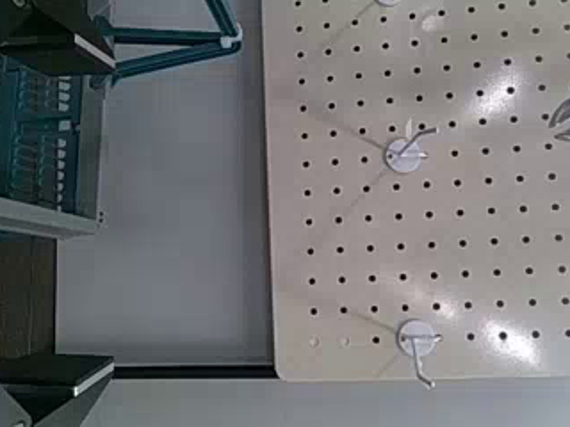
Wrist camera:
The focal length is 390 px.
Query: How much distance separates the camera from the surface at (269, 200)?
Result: The surface at (269, 200) sits 38.9 cm from the camera.
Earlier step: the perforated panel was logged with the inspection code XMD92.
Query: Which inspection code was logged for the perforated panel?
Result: The panel's inspection code was XMD92.
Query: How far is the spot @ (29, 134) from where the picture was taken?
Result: As far as I can tell, the spot @ (29, 134) is 31.5 cm from the camera.
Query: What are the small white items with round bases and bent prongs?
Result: Hooks
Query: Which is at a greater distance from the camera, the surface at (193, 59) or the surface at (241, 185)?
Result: Of the surface at (193, 59) and the surface at (241, 185), the one farther from the camera is the surface at (241, 185).
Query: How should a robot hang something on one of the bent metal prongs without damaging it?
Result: Move it slowly over the prong's tip and let it down gently, without pushing hard on the prong.
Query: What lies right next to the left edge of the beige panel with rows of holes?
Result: A plain grey surface is next to the panel's left edge.
